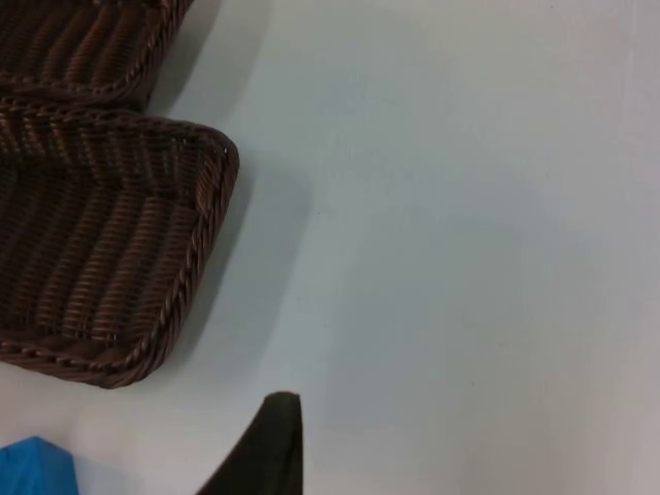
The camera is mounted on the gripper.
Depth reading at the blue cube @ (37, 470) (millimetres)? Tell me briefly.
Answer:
That's 354 millimeters.
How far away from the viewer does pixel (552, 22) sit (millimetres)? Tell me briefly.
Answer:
Its depth is about 563 millimeters.
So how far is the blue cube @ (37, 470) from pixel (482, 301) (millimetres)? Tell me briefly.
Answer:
Roughly 296 millimeters in a straight line.
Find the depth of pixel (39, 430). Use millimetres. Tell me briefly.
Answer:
Depth: 413 millimeters.
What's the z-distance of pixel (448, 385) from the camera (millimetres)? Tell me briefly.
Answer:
About 412 millimeters from the camera.
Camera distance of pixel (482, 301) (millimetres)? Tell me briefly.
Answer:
The camera is 439 millimeters from pixel (482, 301).
